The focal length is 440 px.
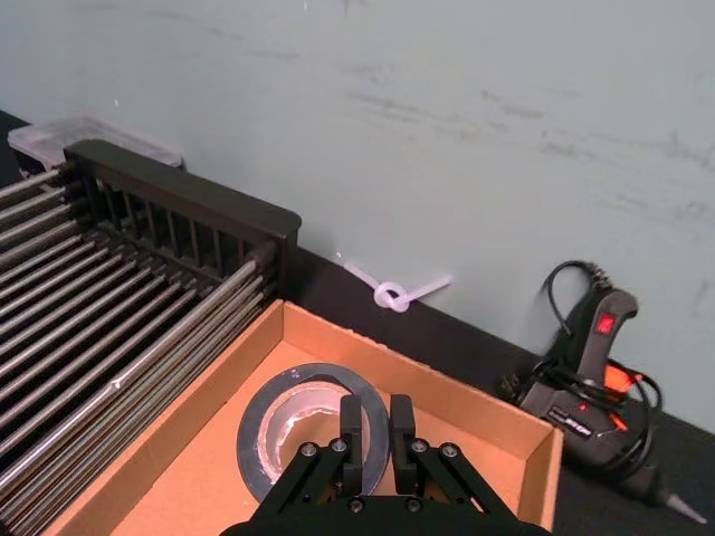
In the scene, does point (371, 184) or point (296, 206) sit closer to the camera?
point (371, 184)

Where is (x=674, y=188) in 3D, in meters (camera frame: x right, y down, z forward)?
(0.179, -0.049, 0.248)

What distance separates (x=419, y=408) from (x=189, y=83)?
0.343 metres

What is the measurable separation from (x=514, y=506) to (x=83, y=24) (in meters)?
0.556

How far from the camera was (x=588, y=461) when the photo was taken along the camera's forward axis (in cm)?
27.0

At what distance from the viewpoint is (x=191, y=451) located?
10.40 inches

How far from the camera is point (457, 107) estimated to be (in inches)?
11.27

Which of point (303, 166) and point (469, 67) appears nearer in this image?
point (469, 67)

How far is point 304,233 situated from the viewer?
0.423m

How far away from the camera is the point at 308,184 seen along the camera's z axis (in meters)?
0.386

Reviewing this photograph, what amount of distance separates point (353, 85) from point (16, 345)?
296 mm

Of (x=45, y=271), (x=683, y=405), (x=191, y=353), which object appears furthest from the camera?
(x=45, y=271)

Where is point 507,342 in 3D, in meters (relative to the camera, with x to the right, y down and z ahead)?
(0.123, 0.056, 0.366)

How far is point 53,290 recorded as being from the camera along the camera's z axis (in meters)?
0.346

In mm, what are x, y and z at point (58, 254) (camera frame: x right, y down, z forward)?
(-258, -18, 373)

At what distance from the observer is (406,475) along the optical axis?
15.0 centimetres

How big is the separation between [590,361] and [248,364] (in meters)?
0.224

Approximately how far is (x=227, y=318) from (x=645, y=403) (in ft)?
0.874

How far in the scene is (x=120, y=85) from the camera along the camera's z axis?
1.469ft

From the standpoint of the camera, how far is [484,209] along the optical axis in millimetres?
314

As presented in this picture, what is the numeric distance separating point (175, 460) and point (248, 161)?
26.2 centimetres

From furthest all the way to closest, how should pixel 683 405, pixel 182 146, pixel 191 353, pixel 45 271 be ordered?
pixel 182 146, pixel 45 271, pixel 683 405, pixel 191 353

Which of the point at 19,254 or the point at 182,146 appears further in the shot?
the point at 182,146
